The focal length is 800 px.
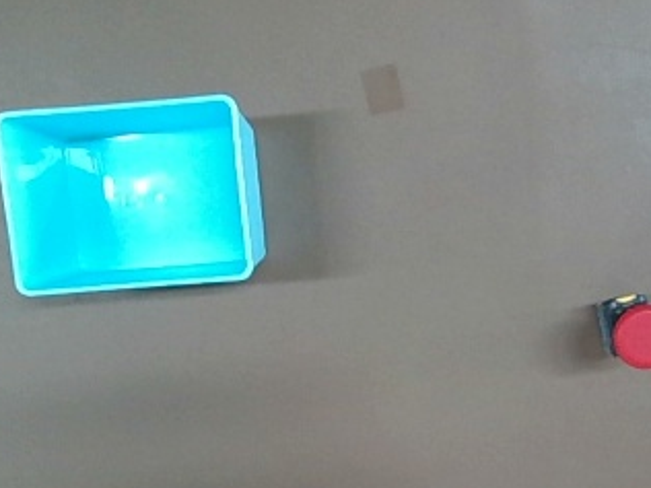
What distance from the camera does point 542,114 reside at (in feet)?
1.740

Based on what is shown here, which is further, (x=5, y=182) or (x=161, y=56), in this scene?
(x=161, y=56)

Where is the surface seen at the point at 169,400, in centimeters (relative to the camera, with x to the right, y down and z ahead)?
(-10.8, 11.1, 57.3)

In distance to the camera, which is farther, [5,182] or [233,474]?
[233,474]

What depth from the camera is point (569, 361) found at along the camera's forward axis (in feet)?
1.747

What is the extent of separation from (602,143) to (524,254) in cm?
9.1

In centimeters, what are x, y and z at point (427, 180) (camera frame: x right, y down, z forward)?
(6.9, -4.3, 54.3)

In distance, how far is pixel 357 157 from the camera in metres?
0.549

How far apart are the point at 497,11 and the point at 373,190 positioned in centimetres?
14.3

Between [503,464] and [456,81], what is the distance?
0.265 meters

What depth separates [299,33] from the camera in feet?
1.810

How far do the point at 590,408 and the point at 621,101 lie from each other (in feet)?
0.689

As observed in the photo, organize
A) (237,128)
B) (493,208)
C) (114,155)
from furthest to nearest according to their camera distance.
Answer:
(114,155) > (493,208) > (237,128)

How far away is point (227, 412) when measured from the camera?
1.863 feet

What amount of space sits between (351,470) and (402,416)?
0.054 meters

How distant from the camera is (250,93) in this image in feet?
1.831

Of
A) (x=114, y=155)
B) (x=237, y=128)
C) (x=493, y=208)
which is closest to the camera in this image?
(x=237, y=128)

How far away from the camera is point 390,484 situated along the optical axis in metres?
0.553

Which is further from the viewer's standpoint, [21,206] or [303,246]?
[303,246]

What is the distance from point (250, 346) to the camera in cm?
56.4

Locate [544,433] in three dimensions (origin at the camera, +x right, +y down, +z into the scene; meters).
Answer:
(0.153, 0.132, 0.537)

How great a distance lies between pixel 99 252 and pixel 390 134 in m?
0.215

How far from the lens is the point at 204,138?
563 millimetres
